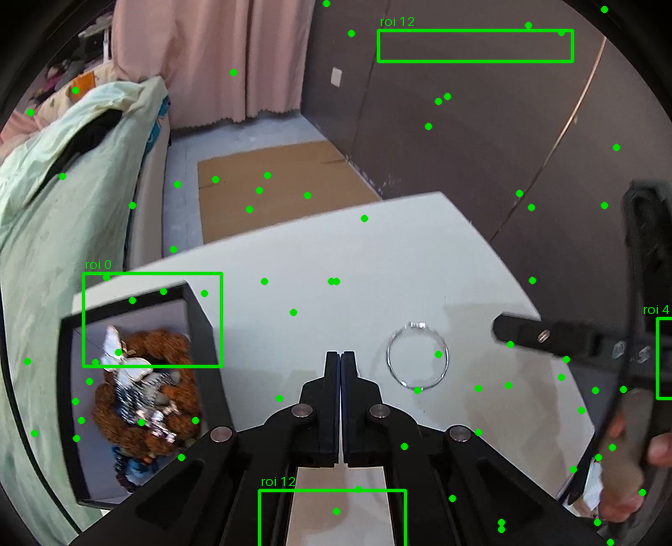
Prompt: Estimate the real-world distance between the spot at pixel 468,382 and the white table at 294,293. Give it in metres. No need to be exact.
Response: 0.16

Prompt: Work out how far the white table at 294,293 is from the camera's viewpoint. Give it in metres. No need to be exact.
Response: 0.20

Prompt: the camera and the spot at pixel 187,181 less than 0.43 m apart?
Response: no

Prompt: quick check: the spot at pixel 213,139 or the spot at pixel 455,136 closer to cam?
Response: spot at pixel 455,136

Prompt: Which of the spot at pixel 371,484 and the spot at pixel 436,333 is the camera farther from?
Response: spot at pixel 436,333

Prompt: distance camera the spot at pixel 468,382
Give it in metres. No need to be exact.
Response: 0.18

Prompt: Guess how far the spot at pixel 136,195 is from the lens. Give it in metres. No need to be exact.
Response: 0.47

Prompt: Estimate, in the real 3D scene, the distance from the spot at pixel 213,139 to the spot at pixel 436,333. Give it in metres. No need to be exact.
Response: 1.49

